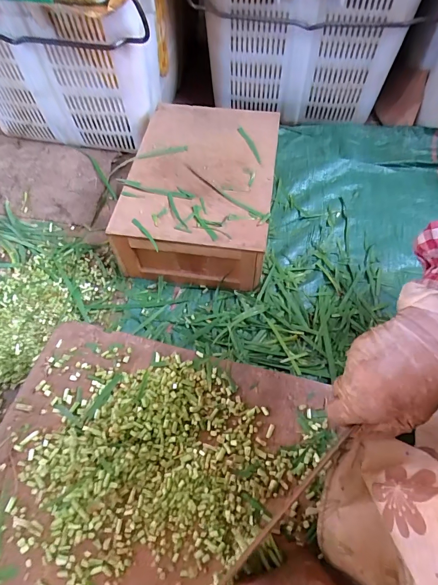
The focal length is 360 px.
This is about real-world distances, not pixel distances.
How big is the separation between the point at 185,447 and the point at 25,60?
814 mm

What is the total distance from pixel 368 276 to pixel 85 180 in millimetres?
678

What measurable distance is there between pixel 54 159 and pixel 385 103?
2.773ft

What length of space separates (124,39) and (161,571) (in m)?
0.85

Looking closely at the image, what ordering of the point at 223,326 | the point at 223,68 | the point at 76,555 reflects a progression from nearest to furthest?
the point at 76,555 → the point at 223,326 → the point at 223,68

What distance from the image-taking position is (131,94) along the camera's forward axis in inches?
30.64

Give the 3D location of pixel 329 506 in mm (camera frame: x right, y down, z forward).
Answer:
(90, 174, 290)

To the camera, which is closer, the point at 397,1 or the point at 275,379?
the point at 275,379

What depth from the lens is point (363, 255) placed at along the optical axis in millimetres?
727

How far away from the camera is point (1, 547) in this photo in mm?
354

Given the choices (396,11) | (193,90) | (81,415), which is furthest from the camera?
(193,90)

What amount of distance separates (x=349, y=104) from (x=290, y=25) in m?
0.23

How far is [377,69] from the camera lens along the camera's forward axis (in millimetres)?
807

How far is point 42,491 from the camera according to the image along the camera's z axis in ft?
1.24

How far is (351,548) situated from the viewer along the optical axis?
0.909ft

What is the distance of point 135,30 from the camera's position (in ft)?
2.25

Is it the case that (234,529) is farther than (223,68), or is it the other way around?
(223,68)

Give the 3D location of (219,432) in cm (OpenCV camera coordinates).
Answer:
(0.1, 16.0, 40.8)

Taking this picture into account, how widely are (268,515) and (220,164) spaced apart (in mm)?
577

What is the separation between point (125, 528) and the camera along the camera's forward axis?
360mm

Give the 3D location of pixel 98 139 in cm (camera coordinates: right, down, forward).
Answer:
(-30.2, -38.3, 88.9)

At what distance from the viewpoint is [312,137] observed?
3.075ft

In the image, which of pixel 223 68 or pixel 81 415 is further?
pixel 223 68
